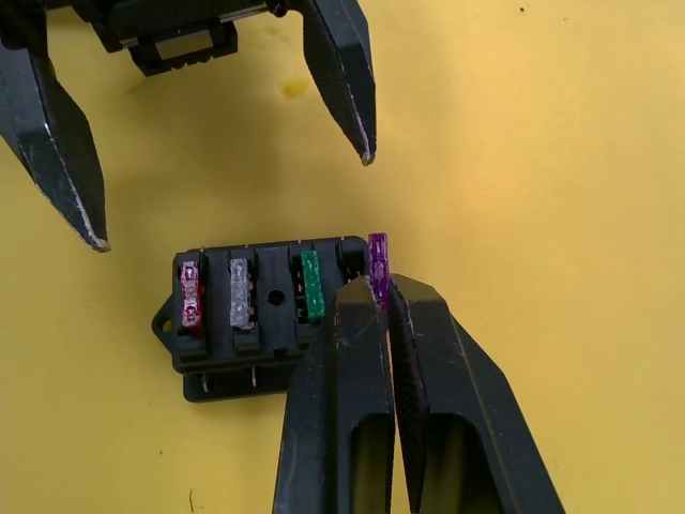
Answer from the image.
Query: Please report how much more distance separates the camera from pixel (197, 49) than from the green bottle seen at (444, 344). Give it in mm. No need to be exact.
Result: not in the image
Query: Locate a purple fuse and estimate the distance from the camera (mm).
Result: (378, 270), 112 mm
